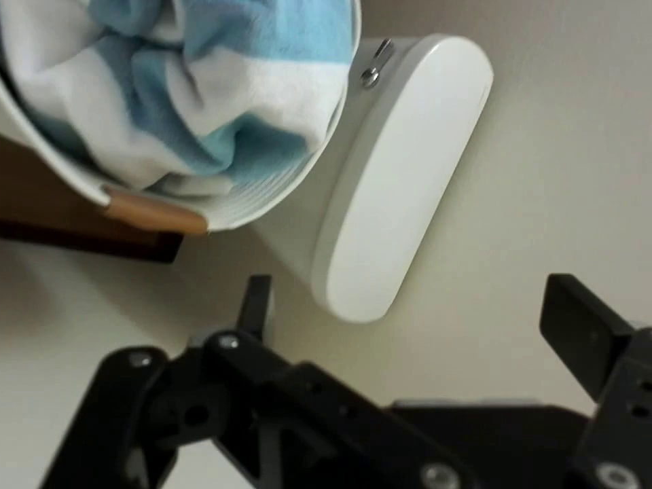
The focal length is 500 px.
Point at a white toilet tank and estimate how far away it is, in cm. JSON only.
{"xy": [344, 229], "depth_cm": 75.3}
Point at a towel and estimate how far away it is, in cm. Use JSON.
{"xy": [181, 90], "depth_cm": 46.5}
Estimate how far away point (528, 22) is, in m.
0.808
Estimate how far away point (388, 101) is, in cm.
71.1
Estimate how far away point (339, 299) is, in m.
0.804
